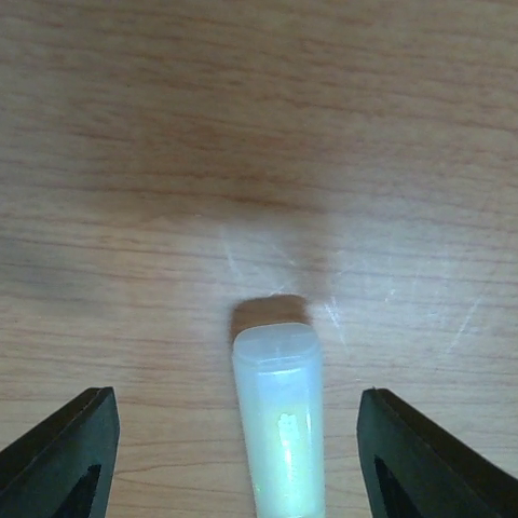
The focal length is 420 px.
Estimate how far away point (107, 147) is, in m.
0.089
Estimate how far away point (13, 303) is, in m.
0.106
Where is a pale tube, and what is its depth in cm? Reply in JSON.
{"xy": [276, 358], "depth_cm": 10.3}
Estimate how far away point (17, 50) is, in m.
0.079
